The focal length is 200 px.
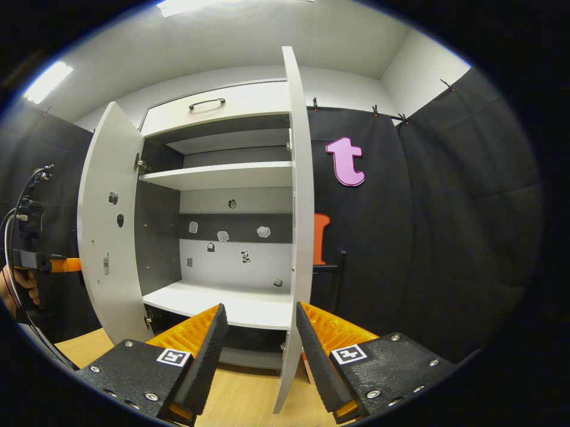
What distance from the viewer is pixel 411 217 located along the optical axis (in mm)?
830

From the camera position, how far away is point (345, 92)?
4.287ft

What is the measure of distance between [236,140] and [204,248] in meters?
0.527

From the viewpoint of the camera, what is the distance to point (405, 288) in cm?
79.6

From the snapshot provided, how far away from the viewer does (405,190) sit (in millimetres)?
850

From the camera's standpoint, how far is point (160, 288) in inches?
24.33

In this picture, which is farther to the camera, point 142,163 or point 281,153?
point 281,153

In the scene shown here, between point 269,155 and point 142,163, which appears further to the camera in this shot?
point 269,155

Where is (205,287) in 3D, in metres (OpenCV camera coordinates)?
(-0.344, 0.374, 0.727)

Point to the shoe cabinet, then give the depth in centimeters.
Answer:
(227, 178), 55.3 centimeters

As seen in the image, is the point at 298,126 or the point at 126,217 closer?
the point at 298,126

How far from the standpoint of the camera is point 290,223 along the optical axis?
76.0 cm

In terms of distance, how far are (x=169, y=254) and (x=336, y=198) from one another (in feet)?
2.655

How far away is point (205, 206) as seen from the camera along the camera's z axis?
2.502ft

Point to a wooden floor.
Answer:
(245,403)

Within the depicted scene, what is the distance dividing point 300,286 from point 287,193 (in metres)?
0.620

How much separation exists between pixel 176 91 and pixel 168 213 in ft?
5.191

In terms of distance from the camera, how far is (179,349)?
66 millimetres

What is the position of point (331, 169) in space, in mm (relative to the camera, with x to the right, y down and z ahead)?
(230, -241, 881)
